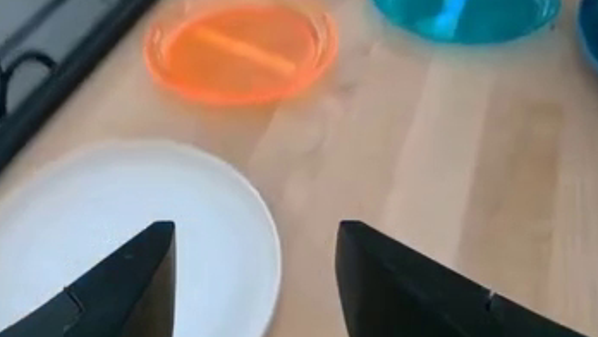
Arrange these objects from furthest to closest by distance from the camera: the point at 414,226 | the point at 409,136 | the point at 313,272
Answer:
the point at 409,136, the point at 414,226, the point at 313,272

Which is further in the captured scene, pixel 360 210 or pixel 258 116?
pixel 258 116

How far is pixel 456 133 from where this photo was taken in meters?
0.41

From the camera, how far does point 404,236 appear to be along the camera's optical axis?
0.35 metres

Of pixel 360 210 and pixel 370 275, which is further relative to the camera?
pixel 360 210

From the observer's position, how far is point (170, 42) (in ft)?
1.54

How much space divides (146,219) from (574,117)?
304mm

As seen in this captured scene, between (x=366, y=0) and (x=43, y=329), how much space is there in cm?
49.2

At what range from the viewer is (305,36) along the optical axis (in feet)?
1.57

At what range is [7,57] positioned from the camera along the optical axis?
1.82 meters

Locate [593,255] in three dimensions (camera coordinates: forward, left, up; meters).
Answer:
(0.347, -0.164, -0.049)

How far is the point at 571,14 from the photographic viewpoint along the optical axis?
1.650 ft

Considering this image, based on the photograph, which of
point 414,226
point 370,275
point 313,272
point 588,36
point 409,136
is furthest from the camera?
point 588,36

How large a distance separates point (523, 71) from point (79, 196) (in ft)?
1.12

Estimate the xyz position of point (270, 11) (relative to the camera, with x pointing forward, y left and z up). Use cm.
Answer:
(50.2, 2.7, 14.2)

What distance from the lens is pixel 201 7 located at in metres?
0.50

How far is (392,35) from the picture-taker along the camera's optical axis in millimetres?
482

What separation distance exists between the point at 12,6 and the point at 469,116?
2.13 meters

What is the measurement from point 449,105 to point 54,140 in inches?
11.52

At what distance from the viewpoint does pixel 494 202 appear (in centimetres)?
37.1

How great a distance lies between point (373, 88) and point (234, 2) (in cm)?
16.3

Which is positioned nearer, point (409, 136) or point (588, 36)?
point (409, 136)

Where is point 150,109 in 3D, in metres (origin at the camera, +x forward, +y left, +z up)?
(0.417, 0.115, 0.046)
